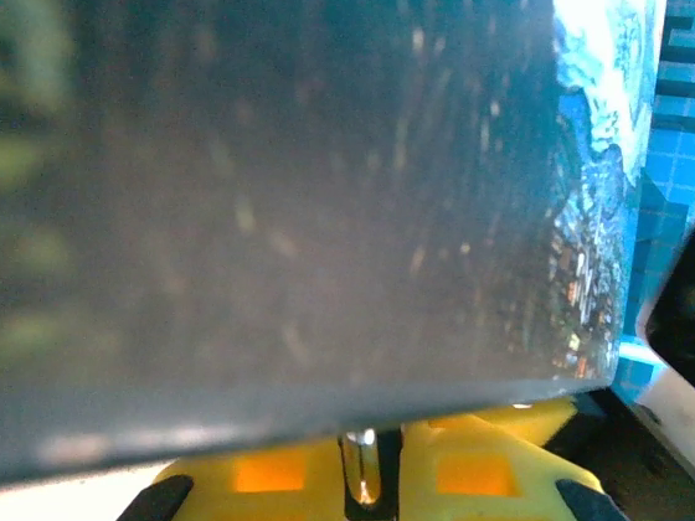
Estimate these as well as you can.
[request] Point (x=664, y=196) is how far from the thin shiny metal bar seen at (x=366, y=459)?
[reply] Around 65.6 cm, point to point.
[request] Which sits further from the lens, point (x=633, y=439) or the thin shiny metal bar seen at (x=366, y=459)?
[reply] Point (x=633, y=439) is more distant.
[request] Which one is more distant from the lens: point (x=664, y=196) or point (x=459, y=423)?
[reply] Point (x=664, y=196) is further away.
[request] Compute the depth of point (x=320, y=499) in camera coordinates.
[reply] I'd estimate 5.9 cm.
